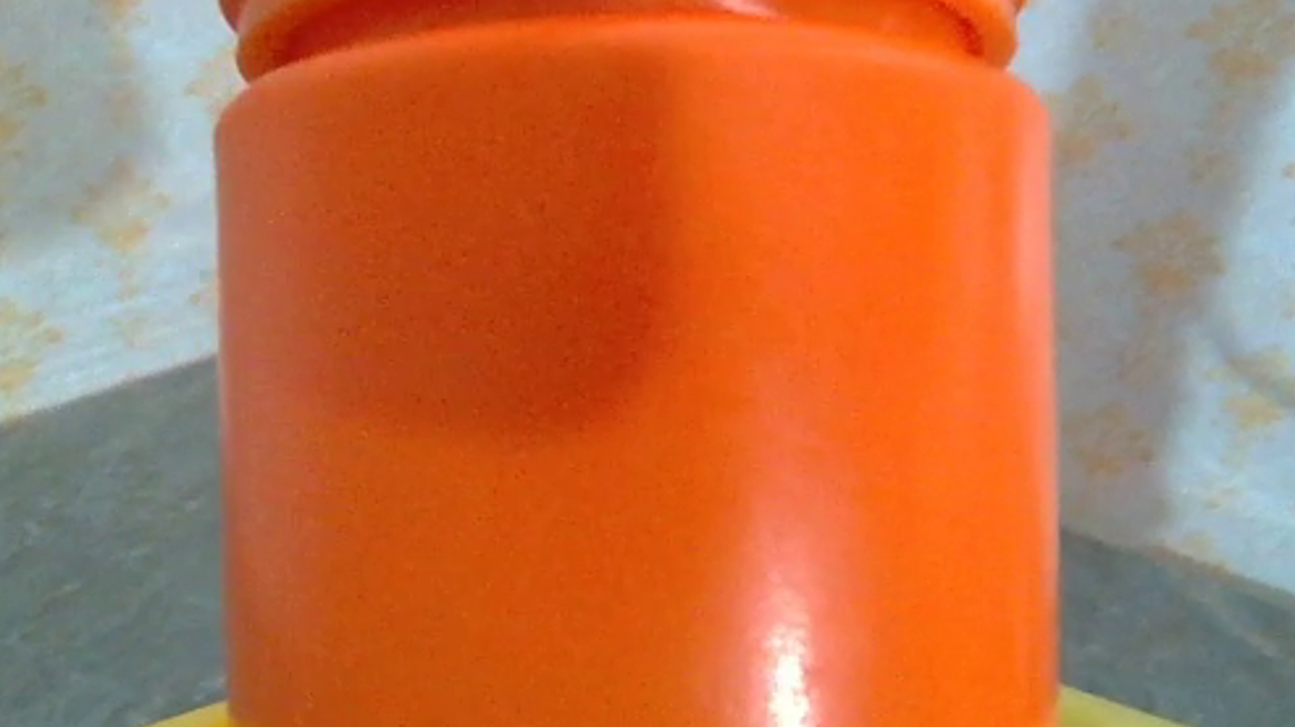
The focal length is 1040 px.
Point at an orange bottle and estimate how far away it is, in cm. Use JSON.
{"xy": [636, 145], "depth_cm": 4.9}
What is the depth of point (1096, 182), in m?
0.604
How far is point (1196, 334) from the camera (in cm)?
60.0
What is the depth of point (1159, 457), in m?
0.627
